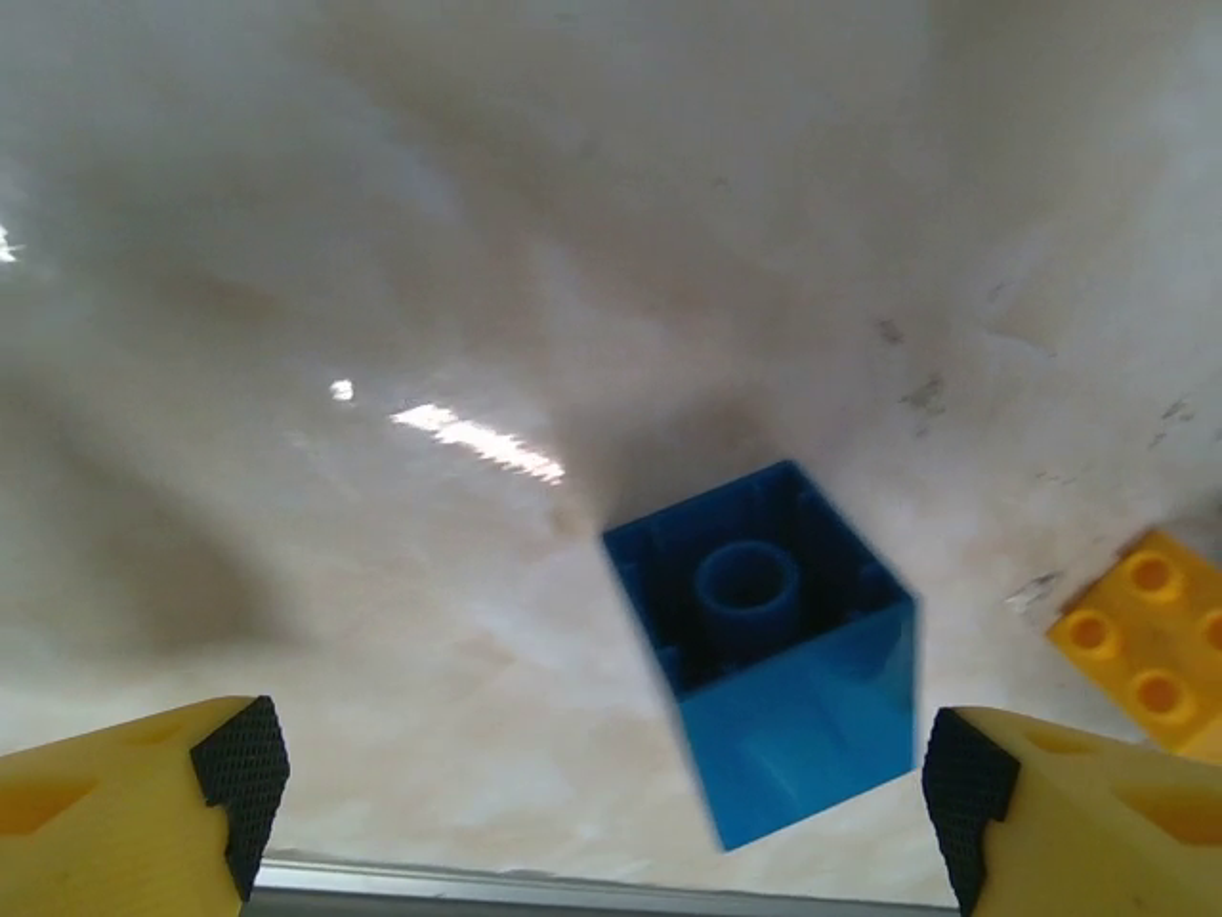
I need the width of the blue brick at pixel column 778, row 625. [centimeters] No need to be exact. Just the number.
3
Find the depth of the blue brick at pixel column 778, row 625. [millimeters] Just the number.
94
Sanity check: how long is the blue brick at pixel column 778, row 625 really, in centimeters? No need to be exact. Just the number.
5
